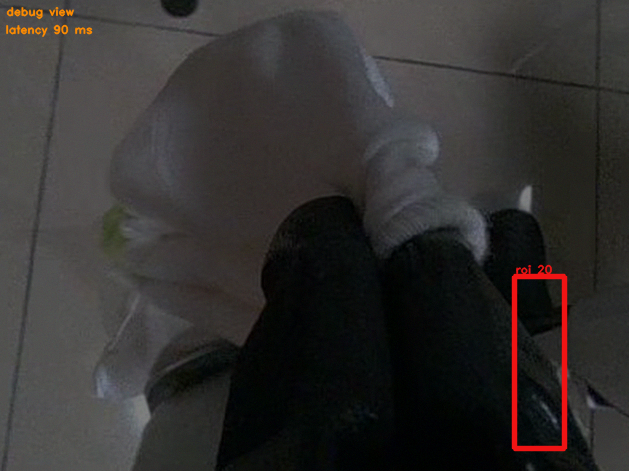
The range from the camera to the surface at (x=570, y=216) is 0.697 metres.
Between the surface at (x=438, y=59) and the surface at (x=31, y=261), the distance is 0.460 metres.
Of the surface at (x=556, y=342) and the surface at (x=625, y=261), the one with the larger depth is the surface at (x=625, y=261).
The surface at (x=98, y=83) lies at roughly 0.629 metres from the camera.
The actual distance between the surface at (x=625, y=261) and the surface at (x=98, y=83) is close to 0.587 metres.
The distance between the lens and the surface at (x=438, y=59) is 0.677 metres.
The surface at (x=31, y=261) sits 0.623 metres from the camera.
